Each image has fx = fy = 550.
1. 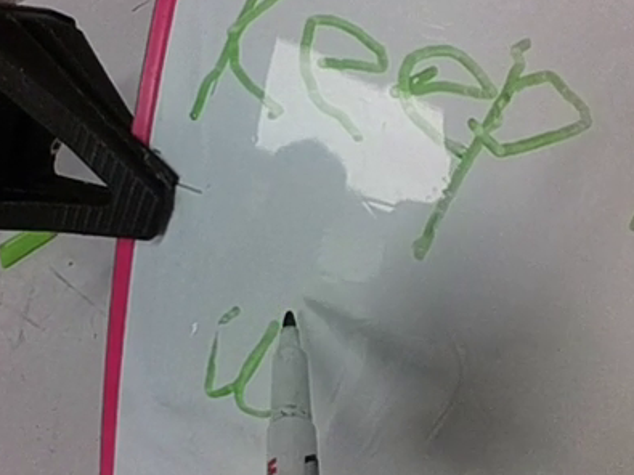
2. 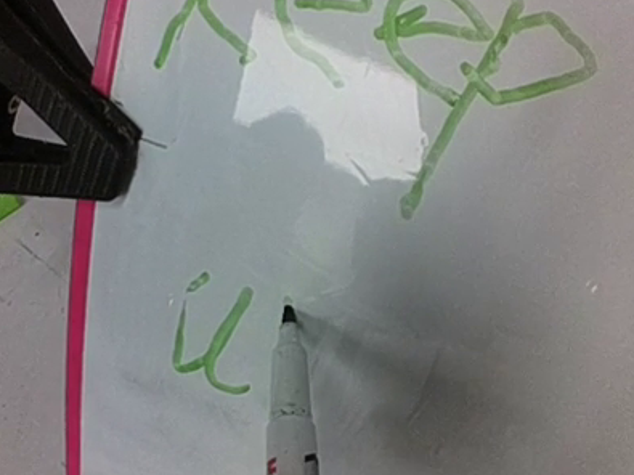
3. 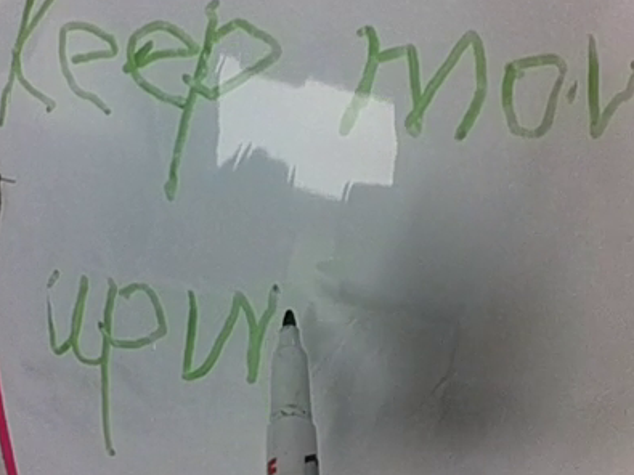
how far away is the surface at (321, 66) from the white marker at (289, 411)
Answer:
8.4 centimeters
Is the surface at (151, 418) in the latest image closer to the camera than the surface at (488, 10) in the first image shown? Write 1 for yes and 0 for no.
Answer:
0
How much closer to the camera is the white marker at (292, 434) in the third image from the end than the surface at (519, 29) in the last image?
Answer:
2.2 centimeters
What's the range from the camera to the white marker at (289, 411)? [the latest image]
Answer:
10.9 centimeters
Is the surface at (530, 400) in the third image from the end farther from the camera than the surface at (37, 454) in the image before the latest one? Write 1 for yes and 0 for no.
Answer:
0
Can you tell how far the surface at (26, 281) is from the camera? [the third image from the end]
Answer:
32.2 centimeters
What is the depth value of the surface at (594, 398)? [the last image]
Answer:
14.6 centimeters
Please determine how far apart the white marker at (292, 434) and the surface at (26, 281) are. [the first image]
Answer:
28.6 centimeters
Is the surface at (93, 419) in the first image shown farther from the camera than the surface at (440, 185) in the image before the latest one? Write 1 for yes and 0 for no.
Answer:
1
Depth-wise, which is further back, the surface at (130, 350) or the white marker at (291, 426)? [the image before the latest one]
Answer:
the surface at (130, 350)
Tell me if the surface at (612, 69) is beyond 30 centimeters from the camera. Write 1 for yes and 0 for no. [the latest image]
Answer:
0
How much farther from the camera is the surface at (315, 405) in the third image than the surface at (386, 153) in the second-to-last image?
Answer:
4.6 centimeters
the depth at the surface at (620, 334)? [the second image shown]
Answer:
11.6 centimeters
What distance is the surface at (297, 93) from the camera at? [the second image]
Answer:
11.8 centimeters
